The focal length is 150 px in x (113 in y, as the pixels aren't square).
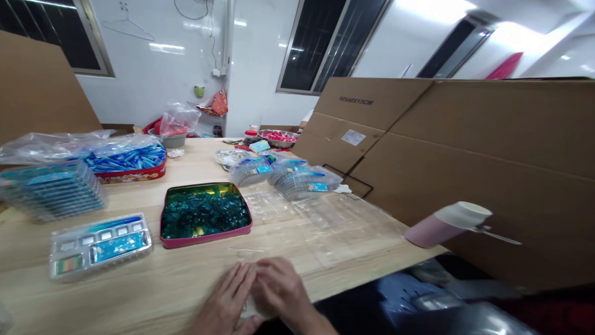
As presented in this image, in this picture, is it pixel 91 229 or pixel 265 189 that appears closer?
pixel 91 229

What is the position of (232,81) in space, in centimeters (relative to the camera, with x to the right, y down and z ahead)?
(-63.1, -115.1, 144.1)

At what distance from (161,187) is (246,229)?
40.4 centimetres

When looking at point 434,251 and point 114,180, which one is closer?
point 114,180

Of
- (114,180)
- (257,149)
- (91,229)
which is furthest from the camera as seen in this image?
(257,149)

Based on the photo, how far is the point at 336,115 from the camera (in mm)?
841

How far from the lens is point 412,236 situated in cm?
65.1

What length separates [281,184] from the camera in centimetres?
64.6

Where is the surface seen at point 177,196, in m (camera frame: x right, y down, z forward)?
(-0.396, 0.135, 0.425)

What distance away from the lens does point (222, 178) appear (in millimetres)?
623

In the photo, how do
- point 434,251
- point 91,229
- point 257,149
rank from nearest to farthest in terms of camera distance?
point 91,229 < point 434,251 < point 257,149

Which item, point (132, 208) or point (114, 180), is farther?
point (114, 180)

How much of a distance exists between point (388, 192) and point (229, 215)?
1.969ft

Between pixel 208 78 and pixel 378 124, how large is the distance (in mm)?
1734

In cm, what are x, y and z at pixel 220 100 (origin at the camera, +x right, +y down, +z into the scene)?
(-78.9, -95.6, 148.9)

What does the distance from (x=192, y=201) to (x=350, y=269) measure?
481mm

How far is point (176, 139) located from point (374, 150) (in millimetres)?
986

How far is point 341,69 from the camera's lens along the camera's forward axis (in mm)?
2647

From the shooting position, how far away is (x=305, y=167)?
747mm

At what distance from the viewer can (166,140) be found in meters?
0.680

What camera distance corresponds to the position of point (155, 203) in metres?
0.394

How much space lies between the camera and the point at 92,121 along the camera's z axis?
0.547 meters

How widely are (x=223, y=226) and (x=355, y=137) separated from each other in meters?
0.697
